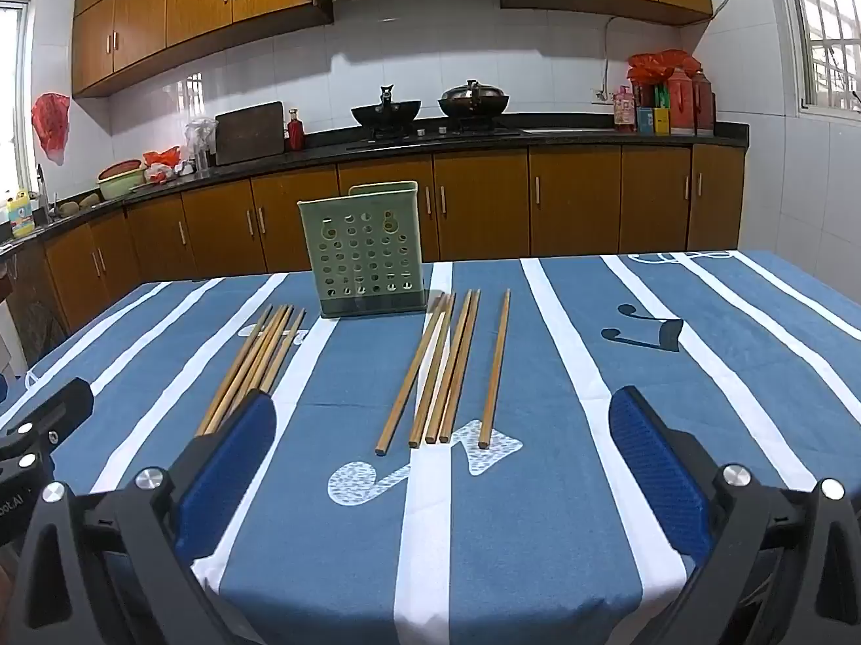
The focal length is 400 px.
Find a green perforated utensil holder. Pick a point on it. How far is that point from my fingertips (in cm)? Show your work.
Where the fingertips would meet: pixel (447, 392), depth ≈ 12.9 cm
Green perforated utensil holder: pixel (364, 237), depth ≈ 43.4 cm
Ahead = object depth − fingertip depth = 43.4 − 12.9 = 30.5 cm
Right of the fingertips ≈ -8.8 cm
Down from the fingertips ≈ -8.5 cm
Total distance = √(ahead² + right² + down²) = √(30.5² + (-8.8)² + (-8.5)²) = 32.9 cm
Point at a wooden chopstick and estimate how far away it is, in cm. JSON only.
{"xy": [502, 328], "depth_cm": 41.3}
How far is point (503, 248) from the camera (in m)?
1.658
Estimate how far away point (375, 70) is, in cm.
185.6
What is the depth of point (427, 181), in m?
1.539
